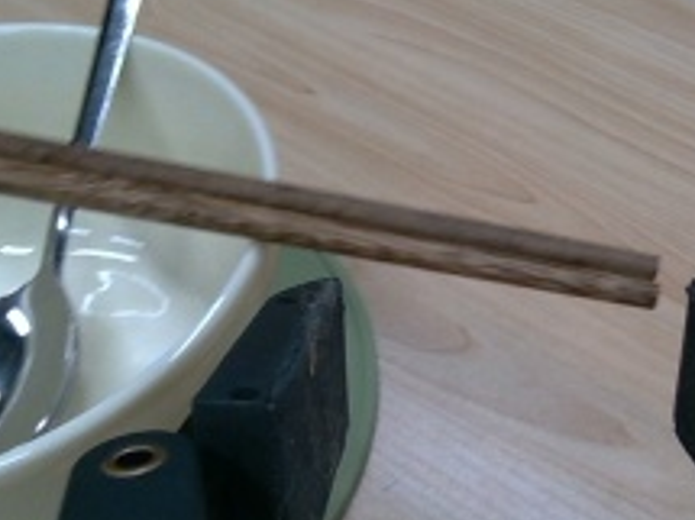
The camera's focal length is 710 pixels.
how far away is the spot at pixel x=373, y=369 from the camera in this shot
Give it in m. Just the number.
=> 0.187
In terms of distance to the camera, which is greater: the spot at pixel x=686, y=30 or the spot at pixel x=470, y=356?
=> spot at pixel x=686, y=30
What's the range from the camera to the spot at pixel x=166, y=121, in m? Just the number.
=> 0.180
